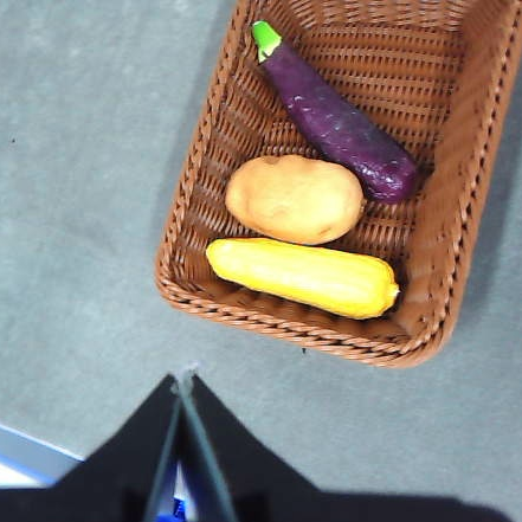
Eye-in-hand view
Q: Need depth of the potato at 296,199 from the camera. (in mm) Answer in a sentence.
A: The potato at 296,199 has a depth from the camera of 344 mm.
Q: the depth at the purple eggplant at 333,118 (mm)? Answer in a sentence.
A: The purple eggplant at 333,118 appears at a camera distance of 367 mm.
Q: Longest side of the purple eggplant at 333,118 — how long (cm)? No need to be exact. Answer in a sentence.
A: The physical length of the purple eggplant at 333,118 comes to roughly 15 cm.
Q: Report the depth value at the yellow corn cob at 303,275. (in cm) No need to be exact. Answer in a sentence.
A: The yellow corn cob at 303,275 lies at roughly 35 cm from the camera.
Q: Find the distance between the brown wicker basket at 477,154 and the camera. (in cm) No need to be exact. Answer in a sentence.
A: In camera coordinates, the brown wicker basket at 477,154 has a depth of 32 cm.
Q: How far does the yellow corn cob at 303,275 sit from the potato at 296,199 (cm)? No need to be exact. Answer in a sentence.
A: The yellow corn cob at 303,275 lies at a distance from the potato at 296,199 of about 5 cm.
